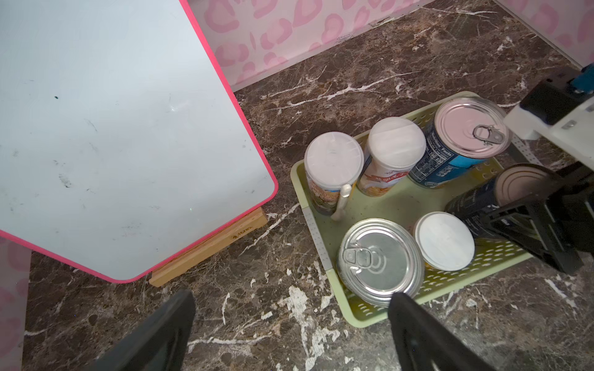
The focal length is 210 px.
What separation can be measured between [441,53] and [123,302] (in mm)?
759

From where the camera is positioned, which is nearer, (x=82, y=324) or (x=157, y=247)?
(x=157, y=247)

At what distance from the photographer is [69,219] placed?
0.764 feet

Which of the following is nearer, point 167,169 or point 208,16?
point 167,169

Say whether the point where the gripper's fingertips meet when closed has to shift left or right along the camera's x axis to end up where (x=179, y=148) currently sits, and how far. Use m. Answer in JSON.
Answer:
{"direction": "left", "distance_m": 0.126}

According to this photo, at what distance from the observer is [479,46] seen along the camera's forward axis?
1.413ft

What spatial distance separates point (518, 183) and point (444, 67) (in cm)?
30.2

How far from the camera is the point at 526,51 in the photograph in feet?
1.349

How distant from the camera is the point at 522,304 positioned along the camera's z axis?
0.283 meters

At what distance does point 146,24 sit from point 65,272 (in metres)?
0.472

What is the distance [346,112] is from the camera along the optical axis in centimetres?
42.3

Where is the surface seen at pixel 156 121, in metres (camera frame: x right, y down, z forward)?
(-0.137, -0.060, 0.213)

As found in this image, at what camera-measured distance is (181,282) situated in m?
0.357

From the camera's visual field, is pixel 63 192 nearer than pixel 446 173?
Yes

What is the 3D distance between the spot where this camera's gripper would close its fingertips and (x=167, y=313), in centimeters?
4.9

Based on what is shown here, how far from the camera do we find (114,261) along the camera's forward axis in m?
0.285

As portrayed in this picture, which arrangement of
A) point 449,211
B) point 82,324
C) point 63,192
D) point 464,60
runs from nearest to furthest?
1. point 63,192
2. point 449,211
3. point 82,324
4. point 464,60

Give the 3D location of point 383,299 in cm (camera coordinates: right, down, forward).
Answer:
(9.5, 11.0, 21.2)

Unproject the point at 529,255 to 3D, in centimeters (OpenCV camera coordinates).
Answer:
(26.5, 7.3, 23.1)

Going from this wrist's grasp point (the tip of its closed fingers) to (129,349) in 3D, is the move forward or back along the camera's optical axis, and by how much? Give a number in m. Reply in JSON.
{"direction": "back", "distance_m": 0.035}

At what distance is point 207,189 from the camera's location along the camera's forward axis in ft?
0.911

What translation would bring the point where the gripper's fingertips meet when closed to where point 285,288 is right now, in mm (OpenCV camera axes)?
(-9, 104, 236)

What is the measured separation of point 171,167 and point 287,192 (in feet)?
0.642

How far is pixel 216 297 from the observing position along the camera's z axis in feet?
1.117

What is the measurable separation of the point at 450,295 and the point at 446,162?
180mm

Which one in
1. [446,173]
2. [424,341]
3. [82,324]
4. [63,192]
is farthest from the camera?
[82,324]

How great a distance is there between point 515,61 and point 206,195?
2.024 ft
